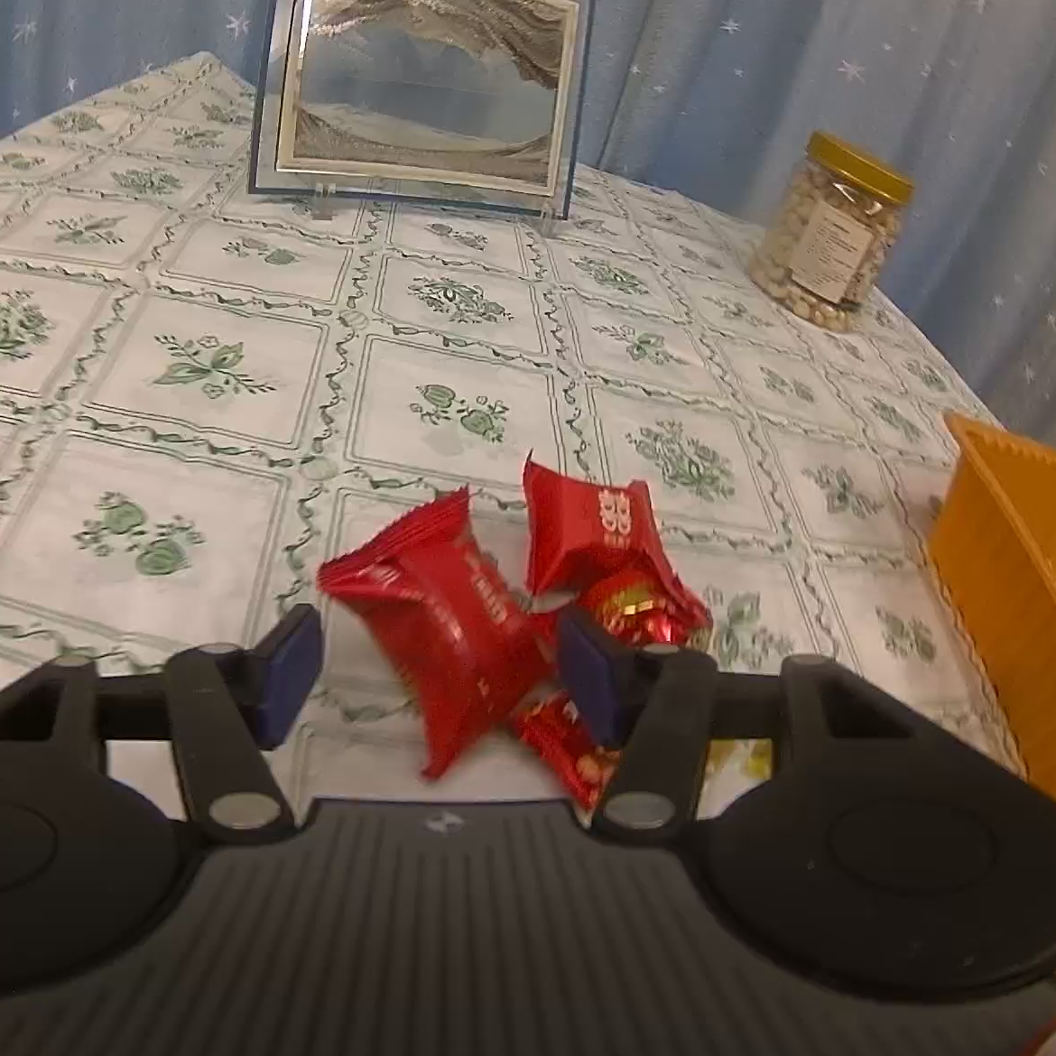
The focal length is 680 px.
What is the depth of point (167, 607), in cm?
17.6
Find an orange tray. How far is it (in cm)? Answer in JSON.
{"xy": [1004, 553], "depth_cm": 22.1}
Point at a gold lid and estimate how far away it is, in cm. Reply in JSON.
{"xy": [844, 158], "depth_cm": 40.0}
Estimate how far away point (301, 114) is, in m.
0.35
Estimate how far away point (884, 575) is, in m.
0.26
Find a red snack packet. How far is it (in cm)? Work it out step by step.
Pixel: (432, 598)
Edge pixels: (387, 527), (496, 724)
Apparent span = sqrt((496 - 387)^2 + (724 - 527)^2) = 225 px
Real span: about 5.6 cm
Depth = focal length * real span / apparent span = 680 * 5.6 / 225 = 16.9 cm
